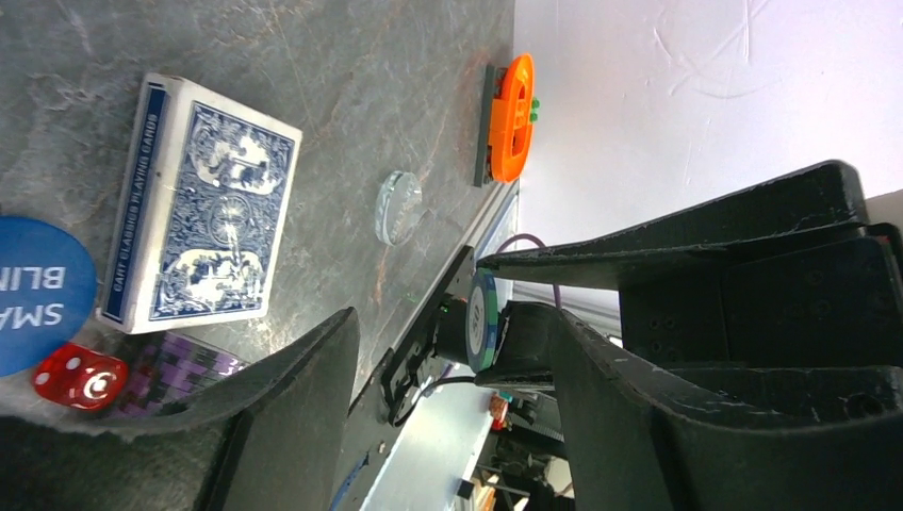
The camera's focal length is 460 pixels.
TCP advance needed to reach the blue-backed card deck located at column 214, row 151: 5.9 centimetres
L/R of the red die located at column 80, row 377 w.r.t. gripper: left
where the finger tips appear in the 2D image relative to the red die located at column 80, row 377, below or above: above
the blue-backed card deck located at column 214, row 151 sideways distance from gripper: 8.9 centimetres left
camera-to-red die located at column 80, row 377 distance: 14.7 centimetres
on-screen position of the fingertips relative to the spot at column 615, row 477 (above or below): above
